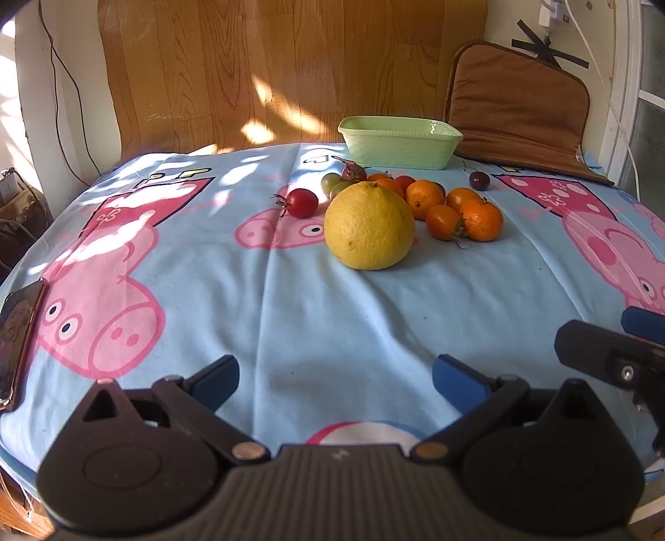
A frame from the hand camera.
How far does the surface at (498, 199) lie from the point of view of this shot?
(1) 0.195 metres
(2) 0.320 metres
2
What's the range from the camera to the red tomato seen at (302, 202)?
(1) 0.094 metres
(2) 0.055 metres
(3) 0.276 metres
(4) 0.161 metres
3
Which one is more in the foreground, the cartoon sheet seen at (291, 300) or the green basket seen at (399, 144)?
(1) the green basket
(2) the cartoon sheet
2
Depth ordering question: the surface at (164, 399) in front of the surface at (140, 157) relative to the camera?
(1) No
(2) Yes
2
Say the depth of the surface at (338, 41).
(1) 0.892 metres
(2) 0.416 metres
2
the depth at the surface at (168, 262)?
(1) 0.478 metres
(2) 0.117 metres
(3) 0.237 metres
3
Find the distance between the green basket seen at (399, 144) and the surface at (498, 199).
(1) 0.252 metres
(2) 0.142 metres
2
